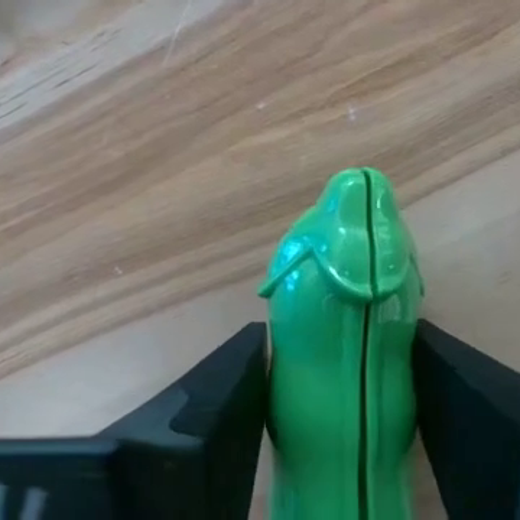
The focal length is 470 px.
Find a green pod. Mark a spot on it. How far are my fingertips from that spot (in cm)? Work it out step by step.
Where the fingertips would meet: pixel (343, 341), depth ≈ 10.9 cm
Green pod: pixel (341, 288), depth ≈ 8.3 cm
Ahead = object depth − fingertip depth = 8.3 − 10.9 = -2.6 cm
Right of the fingertips ≈ -0.3 cm
Down from the fingertips ≈ -1.4 cm
Straight-line distance = √(ahead² + right² + down²) = √((-2.6)² + (-0.3)² + (-1.4)²) = 3.0 cm
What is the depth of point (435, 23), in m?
0.11
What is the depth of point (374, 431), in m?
0.09
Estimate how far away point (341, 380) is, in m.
0.09
